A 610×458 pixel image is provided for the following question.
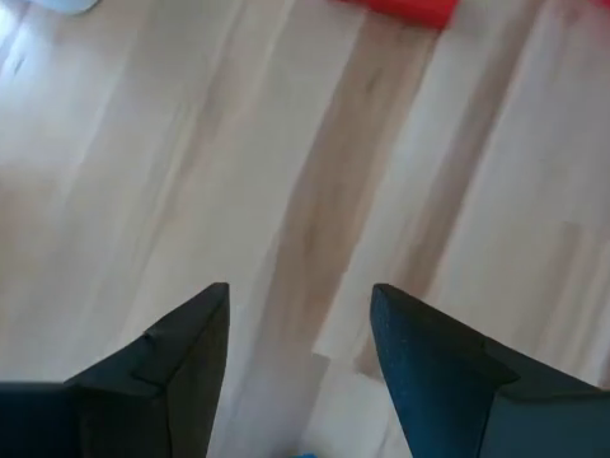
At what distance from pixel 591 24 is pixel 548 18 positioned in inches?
0.82

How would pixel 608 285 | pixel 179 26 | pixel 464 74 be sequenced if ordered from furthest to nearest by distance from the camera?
pixel 179 26 → pixel 464 74 → pixel 608 285

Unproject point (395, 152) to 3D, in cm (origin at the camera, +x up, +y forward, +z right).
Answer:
(4.2, 23.2, 4.9)

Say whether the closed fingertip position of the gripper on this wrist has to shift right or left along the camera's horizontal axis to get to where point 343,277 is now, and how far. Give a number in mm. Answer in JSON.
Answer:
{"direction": "right", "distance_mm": 20}

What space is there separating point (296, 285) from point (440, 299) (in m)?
0.076

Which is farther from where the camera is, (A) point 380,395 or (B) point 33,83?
(B) point 33,83

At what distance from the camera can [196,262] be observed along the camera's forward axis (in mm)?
237

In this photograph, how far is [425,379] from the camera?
0.081 meters

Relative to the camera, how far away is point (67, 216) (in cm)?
24.9

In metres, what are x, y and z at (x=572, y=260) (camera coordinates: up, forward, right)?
(-0.016, 0.217, 0.133)

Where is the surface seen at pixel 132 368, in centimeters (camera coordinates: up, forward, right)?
(-2.1, 6.0, -2.6)

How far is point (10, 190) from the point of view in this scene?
255 mm

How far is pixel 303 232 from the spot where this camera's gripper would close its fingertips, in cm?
12.4

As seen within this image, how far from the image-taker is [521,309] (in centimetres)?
21.6

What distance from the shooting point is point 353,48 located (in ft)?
0.794

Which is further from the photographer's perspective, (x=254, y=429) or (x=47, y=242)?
(x=47, y=242)

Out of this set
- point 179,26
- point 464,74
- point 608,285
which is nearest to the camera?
point 608,285

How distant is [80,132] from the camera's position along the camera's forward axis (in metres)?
0.254

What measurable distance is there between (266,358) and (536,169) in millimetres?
175

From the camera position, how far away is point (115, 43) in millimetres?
259

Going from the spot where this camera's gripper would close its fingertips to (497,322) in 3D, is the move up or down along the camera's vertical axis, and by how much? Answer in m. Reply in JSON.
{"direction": "down", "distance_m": 0.027}

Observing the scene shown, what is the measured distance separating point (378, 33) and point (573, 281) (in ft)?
0.553

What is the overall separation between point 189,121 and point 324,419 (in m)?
0.188

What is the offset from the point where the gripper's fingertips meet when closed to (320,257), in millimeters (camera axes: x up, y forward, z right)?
(4, 120, 8)

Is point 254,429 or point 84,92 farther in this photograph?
point 84,92

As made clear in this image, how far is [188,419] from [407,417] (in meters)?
0.047

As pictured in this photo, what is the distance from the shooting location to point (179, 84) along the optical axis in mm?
251
